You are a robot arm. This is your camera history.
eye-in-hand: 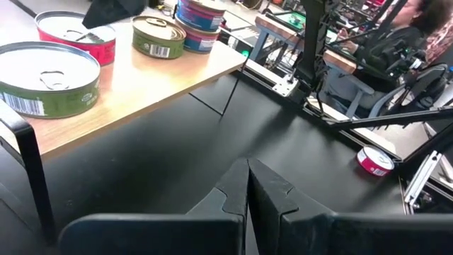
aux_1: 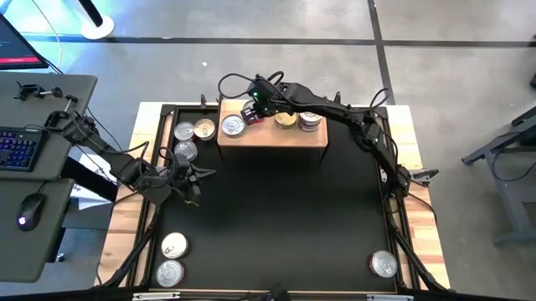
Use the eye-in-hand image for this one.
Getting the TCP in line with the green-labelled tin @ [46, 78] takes 17 cm left and 3 cm up.
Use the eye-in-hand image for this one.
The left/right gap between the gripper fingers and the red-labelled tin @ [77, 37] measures 19 cm left.
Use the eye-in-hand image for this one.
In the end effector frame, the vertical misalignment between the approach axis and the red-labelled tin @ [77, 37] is 7 cm up.
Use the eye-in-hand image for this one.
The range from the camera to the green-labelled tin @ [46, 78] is 20 cm.
